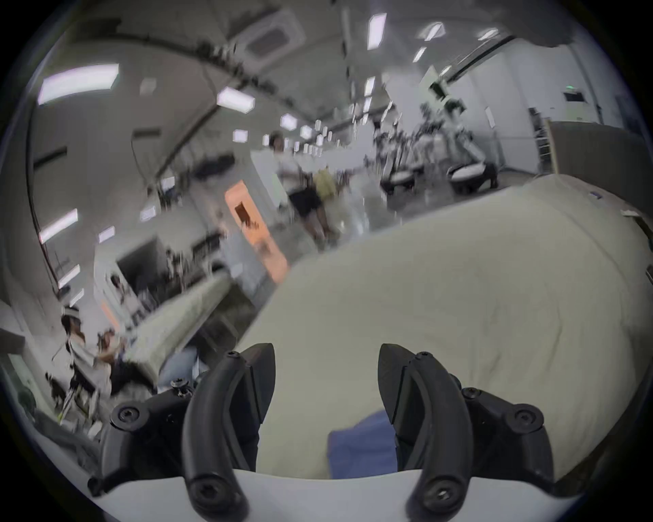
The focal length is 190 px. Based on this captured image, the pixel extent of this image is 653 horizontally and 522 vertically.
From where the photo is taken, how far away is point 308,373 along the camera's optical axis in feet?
1.479

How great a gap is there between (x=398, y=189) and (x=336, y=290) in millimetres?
3433

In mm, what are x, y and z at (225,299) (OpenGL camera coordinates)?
(-1067, -395, -1842)

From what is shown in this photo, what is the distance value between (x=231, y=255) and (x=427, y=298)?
2407 mm

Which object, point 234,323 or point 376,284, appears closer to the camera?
point 376,284

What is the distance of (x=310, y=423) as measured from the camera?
12.51 inches

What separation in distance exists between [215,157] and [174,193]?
2092 millimetres

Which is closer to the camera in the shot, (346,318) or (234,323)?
(346,318)

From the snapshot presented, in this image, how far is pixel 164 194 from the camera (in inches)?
196.91

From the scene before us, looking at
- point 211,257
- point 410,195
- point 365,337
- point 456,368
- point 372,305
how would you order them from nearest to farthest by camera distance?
point 456,368, point 365,337, point 372,305, point 211,257, point 410,195

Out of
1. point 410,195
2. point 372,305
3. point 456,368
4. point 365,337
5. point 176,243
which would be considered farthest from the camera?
point 176,243

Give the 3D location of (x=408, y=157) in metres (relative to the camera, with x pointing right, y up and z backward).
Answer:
(2.163, 2.750, -4.319)

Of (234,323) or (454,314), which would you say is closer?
(454,314)

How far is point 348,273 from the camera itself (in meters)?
0.813

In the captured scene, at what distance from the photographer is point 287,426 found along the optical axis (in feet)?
1.076

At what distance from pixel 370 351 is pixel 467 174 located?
100.27 inches

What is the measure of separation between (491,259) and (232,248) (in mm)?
2606

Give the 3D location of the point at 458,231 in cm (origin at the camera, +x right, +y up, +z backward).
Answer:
(53.0, 12.4, -65.8)

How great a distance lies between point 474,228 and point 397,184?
10.521ft

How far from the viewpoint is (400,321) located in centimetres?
45.6

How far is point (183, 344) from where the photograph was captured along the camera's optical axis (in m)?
1.057

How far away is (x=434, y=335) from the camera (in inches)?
14.48

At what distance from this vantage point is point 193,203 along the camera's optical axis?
6.380m
